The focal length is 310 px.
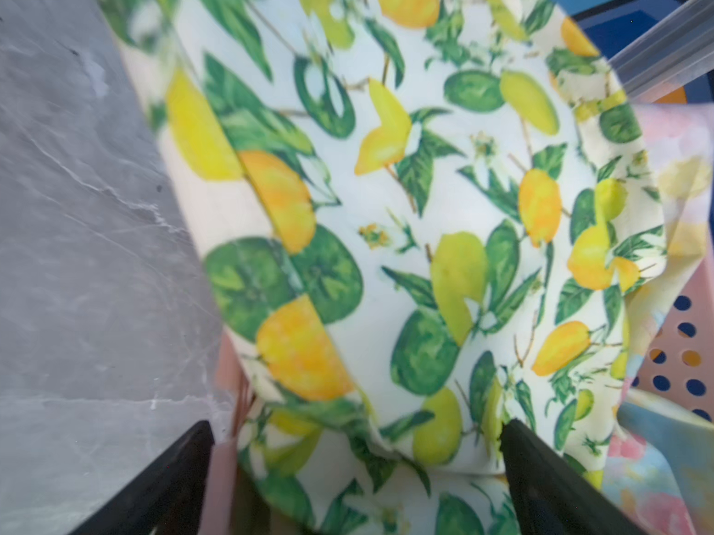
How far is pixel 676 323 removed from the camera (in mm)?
182

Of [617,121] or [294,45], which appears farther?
[617,121]

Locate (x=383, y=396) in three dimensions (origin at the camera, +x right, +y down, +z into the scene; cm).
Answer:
(0.6, 2.8, 7.2)

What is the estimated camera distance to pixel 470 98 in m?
0.10

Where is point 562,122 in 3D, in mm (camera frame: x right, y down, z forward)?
(73, -48, 108)

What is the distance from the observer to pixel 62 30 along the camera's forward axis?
0.511ft

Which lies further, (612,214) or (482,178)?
(612,214)

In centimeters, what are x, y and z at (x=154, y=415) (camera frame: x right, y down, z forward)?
(-9.3, 6.4, 14.4)

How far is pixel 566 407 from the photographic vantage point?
0.389 feet

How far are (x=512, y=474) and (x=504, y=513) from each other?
1.0 cm

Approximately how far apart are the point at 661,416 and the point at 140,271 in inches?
10.90

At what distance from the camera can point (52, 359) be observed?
0.14 metres

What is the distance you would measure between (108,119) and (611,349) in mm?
252

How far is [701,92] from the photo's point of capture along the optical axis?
271 mm

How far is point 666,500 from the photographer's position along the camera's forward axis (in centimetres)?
15.7

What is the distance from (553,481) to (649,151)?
172 mm

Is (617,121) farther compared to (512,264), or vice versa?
(617,121)

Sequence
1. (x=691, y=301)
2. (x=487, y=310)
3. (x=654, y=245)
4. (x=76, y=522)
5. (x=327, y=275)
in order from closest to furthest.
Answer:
1. (x=327, y=275)
2. (x=487, y=310)
3. (x=76, y=522)
4. (x=654, y=245)
5. (x=691, y=301)

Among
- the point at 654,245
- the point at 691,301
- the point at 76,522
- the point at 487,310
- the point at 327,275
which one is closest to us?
the point at 327,275

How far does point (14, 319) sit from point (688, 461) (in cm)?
32.5

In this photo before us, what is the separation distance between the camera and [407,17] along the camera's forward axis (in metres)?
0.10

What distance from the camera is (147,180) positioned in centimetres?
15.8

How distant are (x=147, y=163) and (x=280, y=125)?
13.5cm
